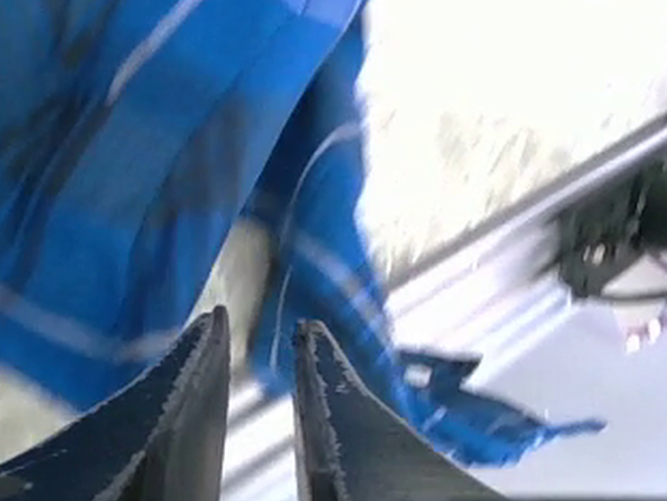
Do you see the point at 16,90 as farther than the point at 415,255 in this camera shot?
No

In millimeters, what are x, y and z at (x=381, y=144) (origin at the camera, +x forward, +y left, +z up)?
(437, -25, 55)

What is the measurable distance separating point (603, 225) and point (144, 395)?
1.701ft

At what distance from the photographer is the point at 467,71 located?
0.472 m

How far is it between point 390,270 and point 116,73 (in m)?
0.230

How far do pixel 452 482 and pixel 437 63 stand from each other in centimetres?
39.4

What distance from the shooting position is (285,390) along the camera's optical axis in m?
0.413

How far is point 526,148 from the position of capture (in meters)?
0.523

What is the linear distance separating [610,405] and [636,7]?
11.54 inches

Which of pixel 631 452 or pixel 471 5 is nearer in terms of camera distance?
pixel 471 5

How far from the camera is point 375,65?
0.424 m

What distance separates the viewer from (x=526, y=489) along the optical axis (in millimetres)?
588

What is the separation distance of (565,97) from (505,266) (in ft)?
0.383

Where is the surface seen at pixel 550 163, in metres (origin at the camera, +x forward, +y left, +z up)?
(0.544, -0.139, 0.056)

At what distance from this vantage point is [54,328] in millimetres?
251

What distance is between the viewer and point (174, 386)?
0.106 meters

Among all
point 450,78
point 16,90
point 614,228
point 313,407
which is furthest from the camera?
point 614,228

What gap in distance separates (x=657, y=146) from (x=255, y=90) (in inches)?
17.52

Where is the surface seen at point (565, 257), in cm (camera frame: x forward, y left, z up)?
(56.3, -15.3, -0.5)

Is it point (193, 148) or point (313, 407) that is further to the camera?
point (193, 148)

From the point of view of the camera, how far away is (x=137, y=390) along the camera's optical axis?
105mm

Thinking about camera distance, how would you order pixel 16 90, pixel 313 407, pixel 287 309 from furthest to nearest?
pixel 287 309 > pixel 16 90 > pixel 313 407

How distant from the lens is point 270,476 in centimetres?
42.1
